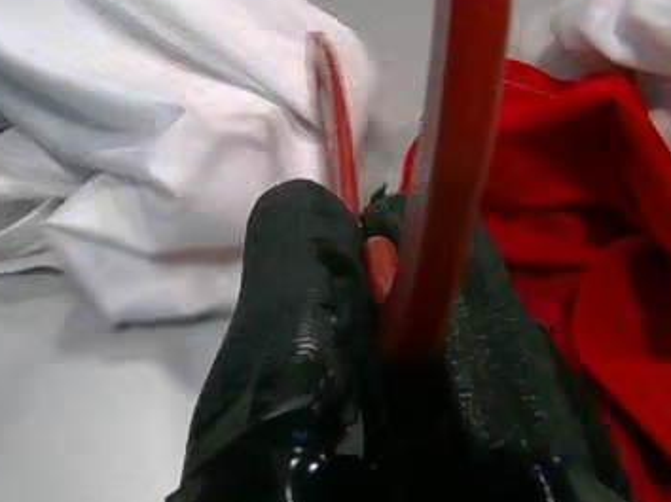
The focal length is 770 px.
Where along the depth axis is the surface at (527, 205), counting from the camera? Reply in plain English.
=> Looks like 24.5 cm.
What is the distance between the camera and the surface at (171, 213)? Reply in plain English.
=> About 24.3 cm from the camera.
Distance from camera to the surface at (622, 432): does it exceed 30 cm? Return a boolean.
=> false
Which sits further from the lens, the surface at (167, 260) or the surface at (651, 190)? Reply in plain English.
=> The surface at (167, 260) sits farther back.
